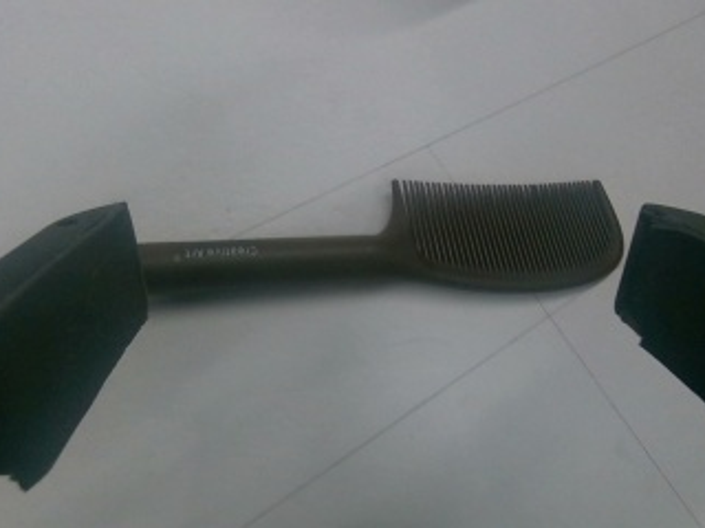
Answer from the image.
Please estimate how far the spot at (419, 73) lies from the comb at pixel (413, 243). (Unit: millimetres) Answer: 95 millimetres
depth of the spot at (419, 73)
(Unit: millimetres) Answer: 234 millimetres
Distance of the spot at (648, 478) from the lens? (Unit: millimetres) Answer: 185 millimetres
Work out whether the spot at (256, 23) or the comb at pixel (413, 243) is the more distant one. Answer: the spot at (256, 23)
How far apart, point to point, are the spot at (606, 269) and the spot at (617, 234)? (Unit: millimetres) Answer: 20 millimetres
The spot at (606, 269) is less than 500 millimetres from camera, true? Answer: yes
